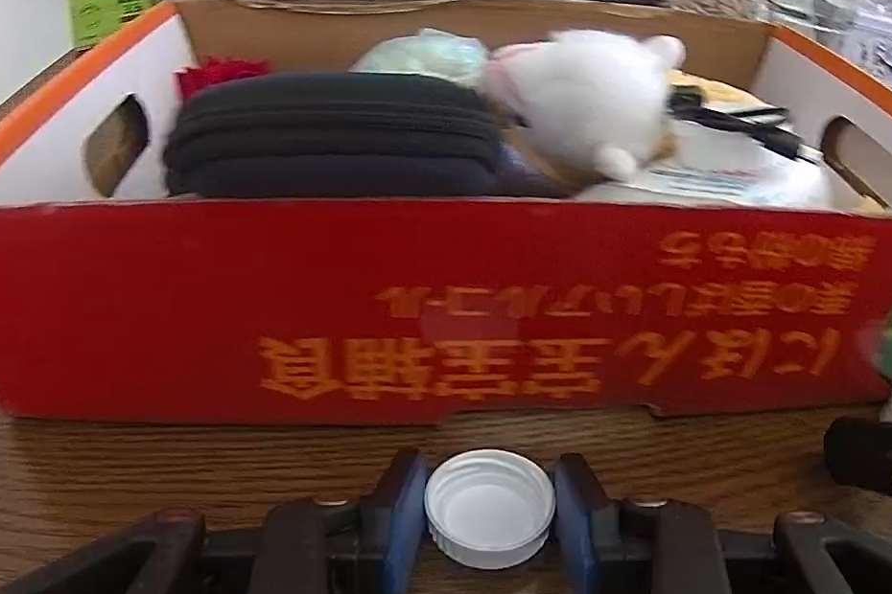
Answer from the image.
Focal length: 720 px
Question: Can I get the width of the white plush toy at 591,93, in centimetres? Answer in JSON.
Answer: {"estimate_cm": 6.1}

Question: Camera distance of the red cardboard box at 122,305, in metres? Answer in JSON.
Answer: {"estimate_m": 0.152}

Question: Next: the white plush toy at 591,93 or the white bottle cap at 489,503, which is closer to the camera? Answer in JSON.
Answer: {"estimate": "white bottle cap"}

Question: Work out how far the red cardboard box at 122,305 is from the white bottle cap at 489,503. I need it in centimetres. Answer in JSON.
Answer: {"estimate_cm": 9.5}

